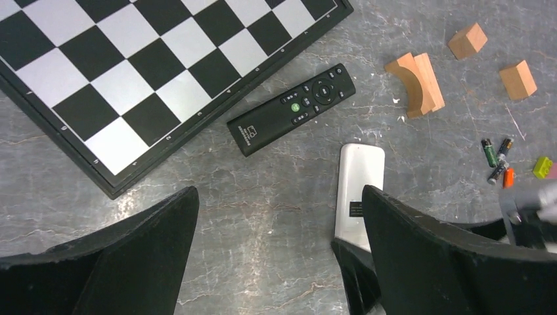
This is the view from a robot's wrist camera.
How far away from the viewer does the spot at pixel (426, 73) sit?
(A) 111.3 cm
(B) 36.1 cm
(C) 63.4 cm
(D) 195.3 cm
=> (B) 36.1 cm
Which one is deeper in the image, the spot at pixel (208, 289) or the spot at pixel (94, 158)?
(A) the spot at pixel (208, 289)
(B) the spot at pixel (94, 158)
=> (A) the spot at pixel (208, 289)
Does the spot at pixel (148, 236) appear deeper in the image than the spot at pixel (86, 176)?
(A) No
(B) Yes
=> (A) No
What's the camera depth reading for the spot at pixel (27, 185)?
(A) 11.0 cm
(B) 23.4 cm
(C) 5.2 cm
=> (B) 23.4 cm
How far into the scene is the spot at pixel (263, 196), counting from the camera?
(A) 17.5 cm
(B) 30.1 cm
=> (B) 30.1 cm
Tell me the distance between the spot at pixel (27, 185) and the spot at pixel (208, 289).
(A) 32.9 cm
(B) 18.1 cm
=> (B) 18.1 cm
